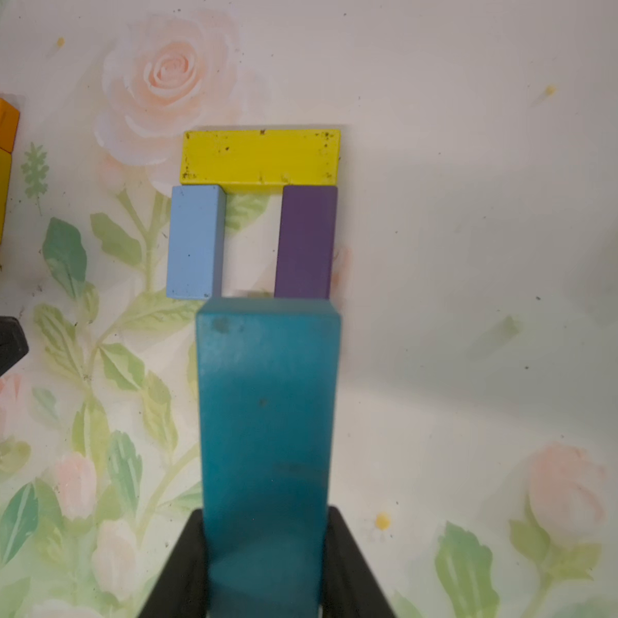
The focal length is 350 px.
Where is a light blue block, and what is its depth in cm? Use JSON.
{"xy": [194, 275], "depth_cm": 19.4}
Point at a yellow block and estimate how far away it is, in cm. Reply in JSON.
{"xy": [267, 159], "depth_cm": 18.8}
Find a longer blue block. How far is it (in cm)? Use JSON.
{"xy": [267, 342], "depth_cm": 6.8}
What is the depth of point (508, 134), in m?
0.179
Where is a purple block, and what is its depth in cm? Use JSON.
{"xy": [304, 228], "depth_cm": 18.3}
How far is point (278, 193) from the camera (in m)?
0.196
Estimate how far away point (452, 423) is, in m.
0.180
